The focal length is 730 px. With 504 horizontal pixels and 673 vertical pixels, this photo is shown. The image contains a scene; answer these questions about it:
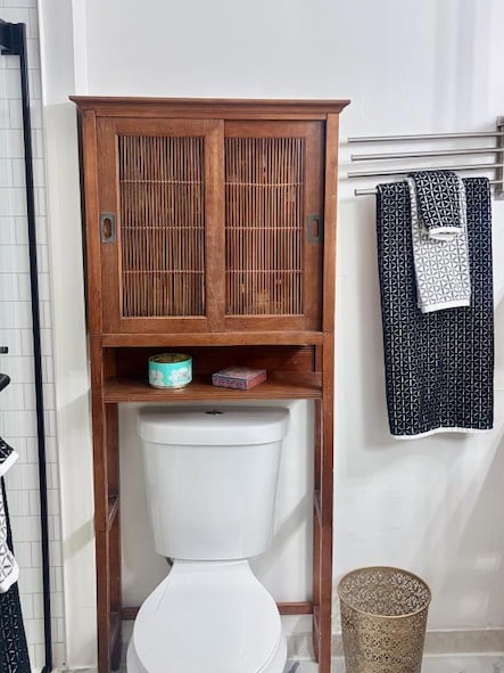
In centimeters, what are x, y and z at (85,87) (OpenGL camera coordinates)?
(-45, 68, -197)

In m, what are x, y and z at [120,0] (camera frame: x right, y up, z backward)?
(-0.36, 0.91, -1.94)

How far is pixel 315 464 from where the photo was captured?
2.21 m

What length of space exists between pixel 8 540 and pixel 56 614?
0.66 m

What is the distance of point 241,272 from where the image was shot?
74.7 inches

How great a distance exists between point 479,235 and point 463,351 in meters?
0.33

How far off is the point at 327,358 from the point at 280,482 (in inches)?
19.6

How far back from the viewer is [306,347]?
2.11 metres

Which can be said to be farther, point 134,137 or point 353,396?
point 353,396

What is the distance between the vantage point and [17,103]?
1879mm

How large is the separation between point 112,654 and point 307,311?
3.72 ft

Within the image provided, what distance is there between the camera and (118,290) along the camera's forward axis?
1.89 metres

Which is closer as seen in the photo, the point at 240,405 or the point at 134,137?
the point at 134,137

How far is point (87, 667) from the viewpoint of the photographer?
2.19 m

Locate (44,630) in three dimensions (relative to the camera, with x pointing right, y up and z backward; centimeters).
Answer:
(-57, -81, -213)

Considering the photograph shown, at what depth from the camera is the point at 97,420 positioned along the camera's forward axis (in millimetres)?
1937

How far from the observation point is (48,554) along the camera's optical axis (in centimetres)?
212

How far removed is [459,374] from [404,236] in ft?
1.41

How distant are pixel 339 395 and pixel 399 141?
2.48 ft

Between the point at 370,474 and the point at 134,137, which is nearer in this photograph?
the point at 134,137

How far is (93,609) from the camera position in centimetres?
217
